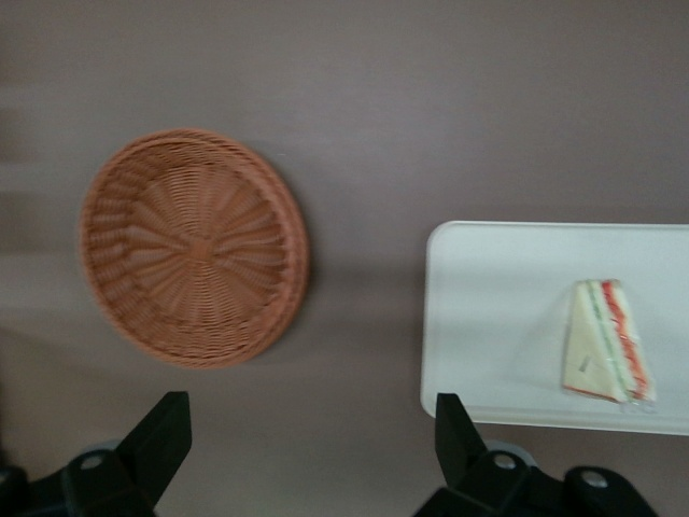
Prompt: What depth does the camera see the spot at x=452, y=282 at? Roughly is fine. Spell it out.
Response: fifty-three centimetres

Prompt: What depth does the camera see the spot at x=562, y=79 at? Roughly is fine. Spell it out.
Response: forty-seven centimetres

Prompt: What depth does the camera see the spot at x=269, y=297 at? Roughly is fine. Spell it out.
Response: fifty-four centimetres

